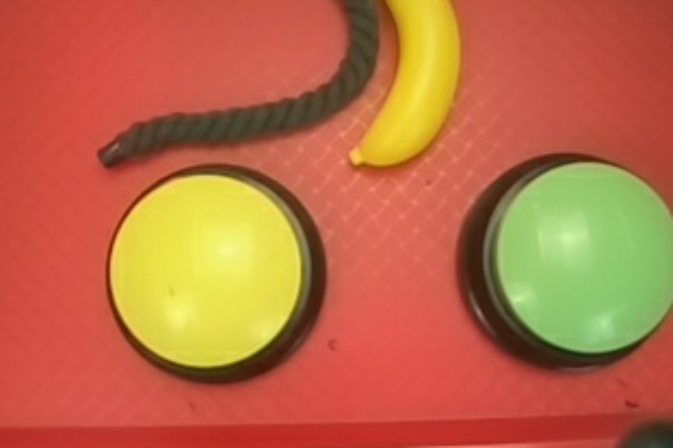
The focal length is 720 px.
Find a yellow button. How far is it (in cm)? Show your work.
Pixel: (213, 271)
Edges: (109, 271), (304, 271)
Size in pixels = 304 - 109 = 195 px
True size ≈ 7.1 cm
Distance = focal length · true size / size in pixels = 720 · 7.1 / 195 = 26.2 cm
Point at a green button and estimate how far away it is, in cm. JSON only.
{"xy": [578, 262], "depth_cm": 25.4}
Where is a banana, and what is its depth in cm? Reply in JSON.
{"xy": [410, 59], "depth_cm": 27.4}
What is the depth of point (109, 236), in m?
0.287
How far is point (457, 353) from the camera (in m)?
0.281
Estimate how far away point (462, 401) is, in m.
0.281
